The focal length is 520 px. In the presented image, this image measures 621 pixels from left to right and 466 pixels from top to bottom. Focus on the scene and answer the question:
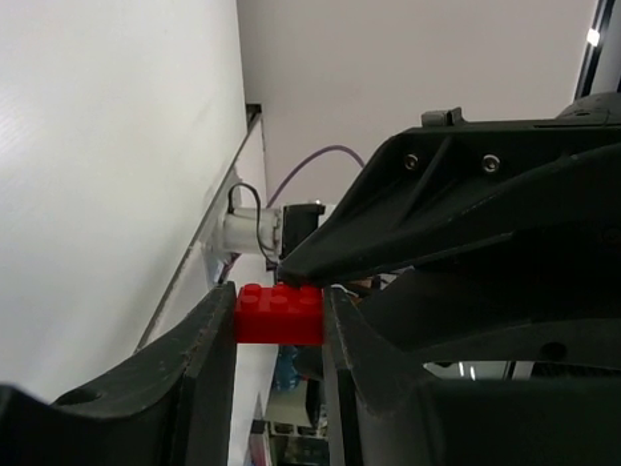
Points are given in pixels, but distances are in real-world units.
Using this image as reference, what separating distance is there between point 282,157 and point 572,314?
0.876 m

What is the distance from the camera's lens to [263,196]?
1031mm

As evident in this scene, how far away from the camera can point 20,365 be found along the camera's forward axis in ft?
1.010

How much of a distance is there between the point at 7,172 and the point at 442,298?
25.0 cm

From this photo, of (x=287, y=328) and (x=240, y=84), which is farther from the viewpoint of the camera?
(x=240, y=84)

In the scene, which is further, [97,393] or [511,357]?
[511,357]

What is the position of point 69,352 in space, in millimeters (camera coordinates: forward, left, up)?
(361, 169, -83)

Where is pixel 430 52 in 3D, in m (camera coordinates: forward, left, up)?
(0.879, -0.202, 0.304)

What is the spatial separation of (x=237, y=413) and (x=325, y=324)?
0.827 meters

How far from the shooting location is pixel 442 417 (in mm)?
35

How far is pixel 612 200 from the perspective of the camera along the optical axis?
14.5 cm

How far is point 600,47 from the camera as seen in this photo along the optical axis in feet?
11.977

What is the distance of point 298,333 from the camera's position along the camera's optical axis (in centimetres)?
14.0

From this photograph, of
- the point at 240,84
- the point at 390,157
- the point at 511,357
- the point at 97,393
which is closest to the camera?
the point at 97,393

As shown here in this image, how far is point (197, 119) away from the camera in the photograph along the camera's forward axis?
2.042 ft

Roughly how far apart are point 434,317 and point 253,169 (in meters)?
0.789

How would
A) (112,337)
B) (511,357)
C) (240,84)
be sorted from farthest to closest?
(240,84)
(112,337)
(511,357)

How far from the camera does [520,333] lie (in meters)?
0.163

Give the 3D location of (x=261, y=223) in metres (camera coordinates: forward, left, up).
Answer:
(0.717, 0.068, 0.014)

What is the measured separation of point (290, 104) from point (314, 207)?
0.319 m

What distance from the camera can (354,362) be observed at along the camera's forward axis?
0.289ft

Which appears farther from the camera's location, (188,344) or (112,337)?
(112,337)

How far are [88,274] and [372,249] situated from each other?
0.982ft
